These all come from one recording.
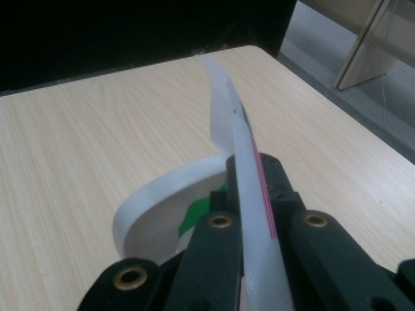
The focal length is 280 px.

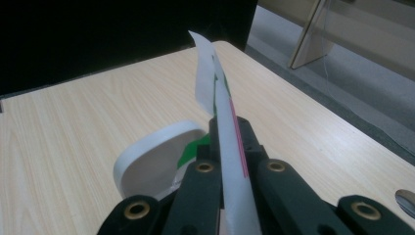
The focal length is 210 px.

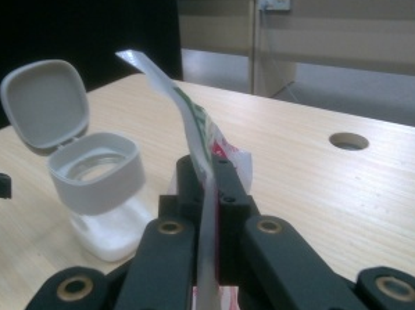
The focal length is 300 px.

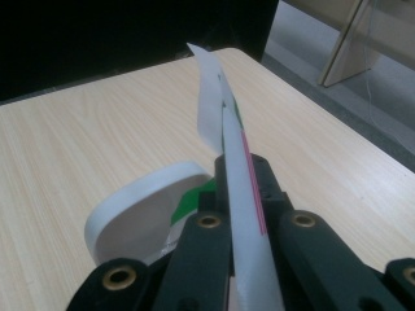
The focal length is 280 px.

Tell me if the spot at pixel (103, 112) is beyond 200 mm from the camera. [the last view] yep
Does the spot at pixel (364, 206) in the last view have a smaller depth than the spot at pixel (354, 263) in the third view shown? nope
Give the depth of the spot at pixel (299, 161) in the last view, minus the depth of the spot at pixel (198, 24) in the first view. -484 mm
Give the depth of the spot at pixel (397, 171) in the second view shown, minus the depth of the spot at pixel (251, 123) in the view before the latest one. -148 mm
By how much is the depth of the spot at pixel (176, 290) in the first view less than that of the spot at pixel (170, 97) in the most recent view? 421 mm
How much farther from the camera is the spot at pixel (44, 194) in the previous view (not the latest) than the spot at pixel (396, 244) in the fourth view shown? 51 mm
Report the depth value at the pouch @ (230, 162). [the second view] about 78 mm
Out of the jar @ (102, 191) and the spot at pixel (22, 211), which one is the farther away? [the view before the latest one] the spot at pixel (22, 211)
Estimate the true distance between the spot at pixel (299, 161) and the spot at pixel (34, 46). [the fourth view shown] about 620 mm
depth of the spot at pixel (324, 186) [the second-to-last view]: about 374 mm
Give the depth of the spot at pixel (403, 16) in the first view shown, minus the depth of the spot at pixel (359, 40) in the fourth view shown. -240 mm
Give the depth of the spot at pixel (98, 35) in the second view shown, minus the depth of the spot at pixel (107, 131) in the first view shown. 282 mm
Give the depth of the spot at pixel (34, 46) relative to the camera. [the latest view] about 630 mm
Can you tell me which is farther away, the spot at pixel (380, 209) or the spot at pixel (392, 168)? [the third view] the spot at pixel (392, 168)
